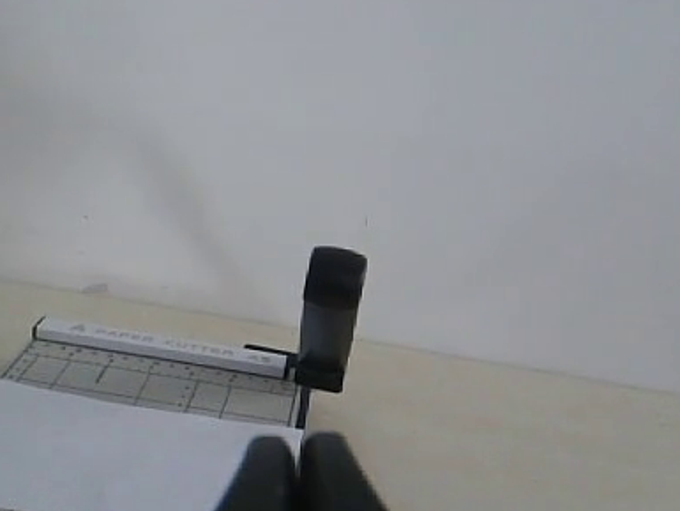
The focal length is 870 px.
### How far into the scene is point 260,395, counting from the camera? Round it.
Approx. 53 cm.

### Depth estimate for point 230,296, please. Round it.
Approx. 70 cm.

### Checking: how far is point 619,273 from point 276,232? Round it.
Approx. 26 cm.

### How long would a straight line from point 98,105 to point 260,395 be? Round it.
Approx. 27 cm.

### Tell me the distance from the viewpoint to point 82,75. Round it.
Approx. 64 cm.

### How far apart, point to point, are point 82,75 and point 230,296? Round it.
Approx. 20 cm.

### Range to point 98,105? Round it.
Approx. 65 cm.

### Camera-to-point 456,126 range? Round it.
Approx. 63 cm.

